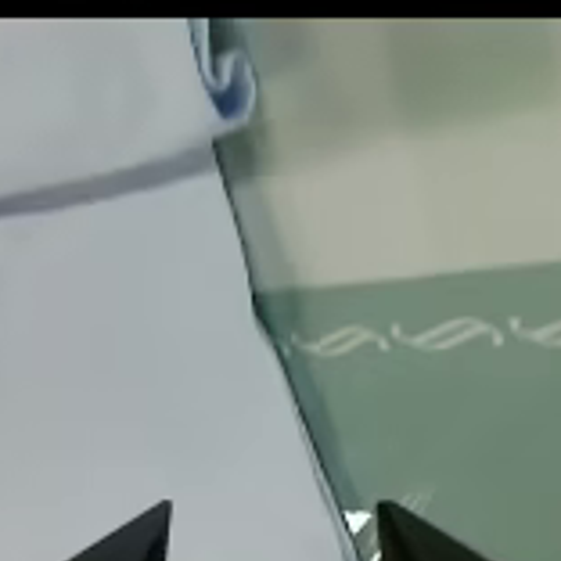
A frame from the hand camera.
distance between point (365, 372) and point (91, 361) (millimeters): 126
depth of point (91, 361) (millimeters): 340
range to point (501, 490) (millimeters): 260
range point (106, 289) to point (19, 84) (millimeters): 79
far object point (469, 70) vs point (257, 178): point (257, 178)
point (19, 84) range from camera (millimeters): 298
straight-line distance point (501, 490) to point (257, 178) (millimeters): 126
